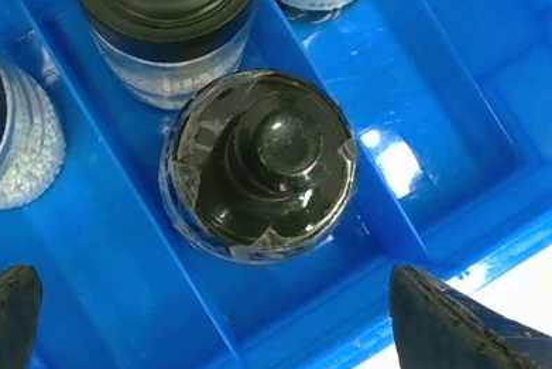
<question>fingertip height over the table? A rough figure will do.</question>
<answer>144 millimeters</answer>
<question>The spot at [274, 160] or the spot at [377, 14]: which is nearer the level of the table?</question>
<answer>the spot at [377, 14]</answer>
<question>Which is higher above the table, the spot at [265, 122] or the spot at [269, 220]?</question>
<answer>the spot at [265, 122]</answer>
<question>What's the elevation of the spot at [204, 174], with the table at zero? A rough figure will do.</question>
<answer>118 millimeters</answer>
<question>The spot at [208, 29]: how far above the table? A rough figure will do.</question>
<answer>113 millimeters</answer>
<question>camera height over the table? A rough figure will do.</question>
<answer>293 millimeters</answer>
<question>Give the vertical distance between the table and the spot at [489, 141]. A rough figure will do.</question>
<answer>0 millimeters</answer>
